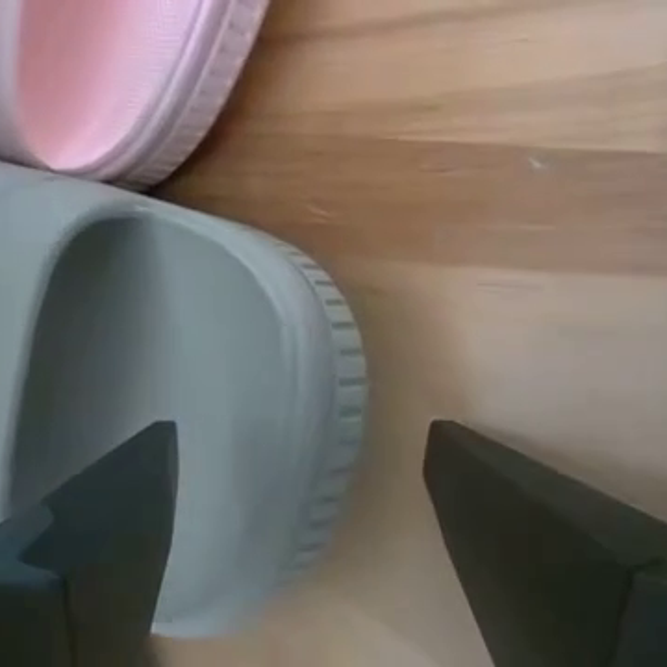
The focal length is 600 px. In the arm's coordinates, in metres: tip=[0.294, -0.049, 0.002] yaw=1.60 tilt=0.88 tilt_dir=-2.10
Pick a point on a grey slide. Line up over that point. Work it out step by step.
Grey slide: pixel (73, 312)
Where the gripper would land: (312, 438)
Offset right in the image ≈ -0.059 m
Offset up in the image ≈ 0.026 m
Image right, in the arm's axes = (cos(yaw), sin(yaw)) = (cos(1.60), sin(1.60)) = (-0.029, 1.000)
Image up, in the arm's axes = (-sin(yaw), cos(yaw)) = (-1.000, -0.029)
Move = offset right × image right + offset up × image up = -0.059 × (-0.029, 1.000) + 0.026 × (-1.000, -0.029) = (-0.024, -0.060) m
New position = tip + move = (0.294, -0.049) + (-0.024, -0.060) = (0.270, -0.109) m
Distance to move = √((-0.024)² + (-0.060)²) = 0.065 m
Lined up to begin with (within 0.02 m)? 0.065 ≥ 0.02, so no
